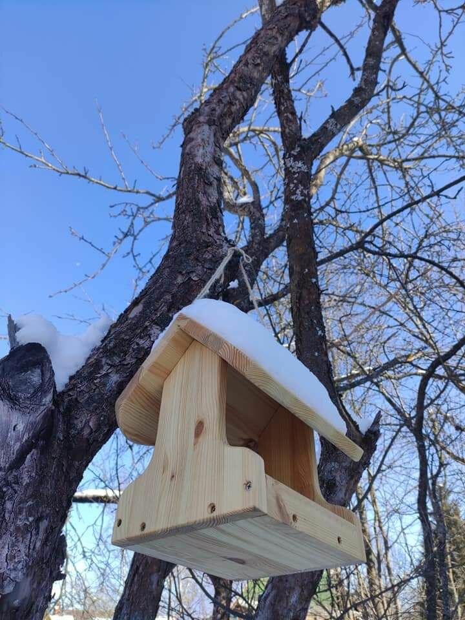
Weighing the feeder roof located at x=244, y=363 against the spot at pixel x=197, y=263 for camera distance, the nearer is the feeder roof located at x=244, y=363.
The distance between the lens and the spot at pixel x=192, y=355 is 825mm.
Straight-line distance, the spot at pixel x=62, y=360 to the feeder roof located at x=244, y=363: 280mm.
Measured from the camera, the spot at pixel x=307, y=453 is 847mm away.
